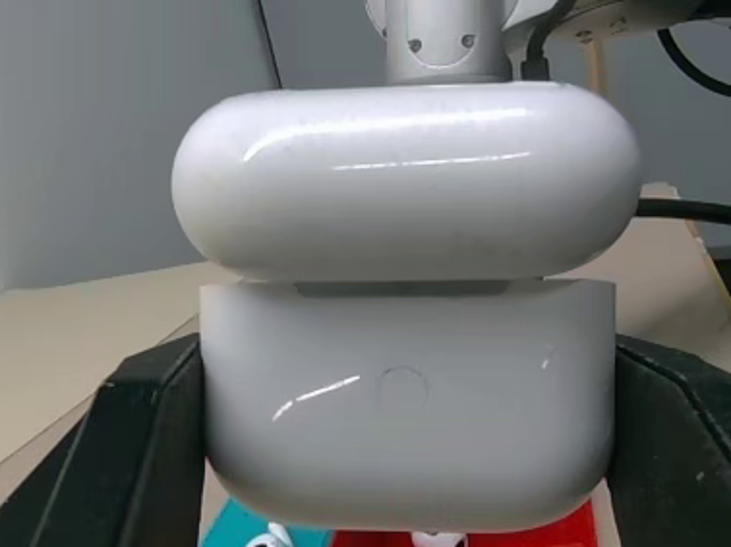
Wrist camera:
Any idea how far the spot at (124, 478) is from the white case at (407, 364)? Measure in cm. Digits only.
3.5
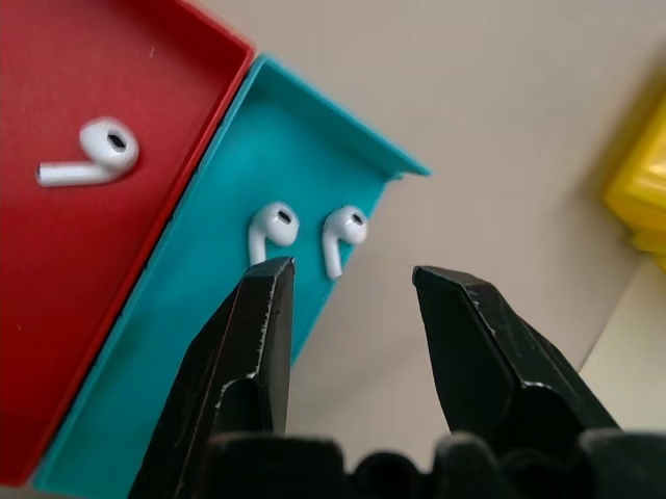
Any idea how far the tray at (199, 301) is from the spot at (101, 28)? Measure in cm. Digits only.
9.4
